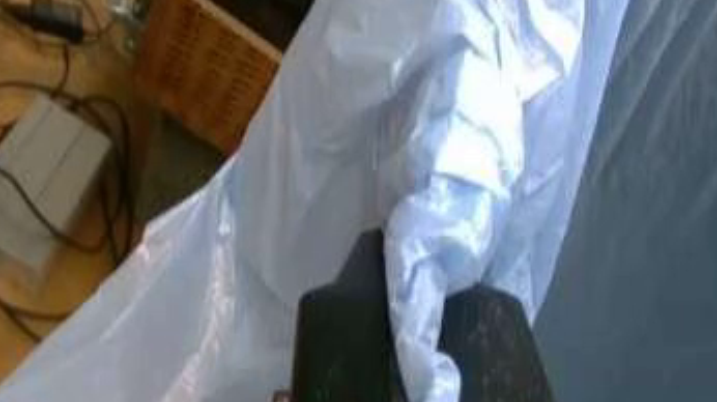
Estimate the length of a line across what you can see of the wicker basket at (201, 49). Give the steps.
Actual size ≈ 16.1 cm
Endpoints: (158, 104), (229, 15)
Apparent size = √((229 - 158)² + (104 - 15)²) = 114 px
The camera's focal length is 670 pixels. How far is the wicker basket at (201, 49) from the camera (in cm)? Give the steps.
Depth = focal length × actual size / apparent size = 670 × 16.1 / 114 = 94.6 cm
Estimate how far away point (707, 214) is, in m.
0.19
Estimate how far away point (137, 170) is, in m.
1.09
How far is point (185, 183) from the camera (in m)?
1.02
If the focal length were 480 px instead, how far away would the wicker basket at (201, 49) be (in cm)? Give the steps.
Depth = focal length × actual size / apparent size = 480 × 16.1 / 114 = 67.8 cm
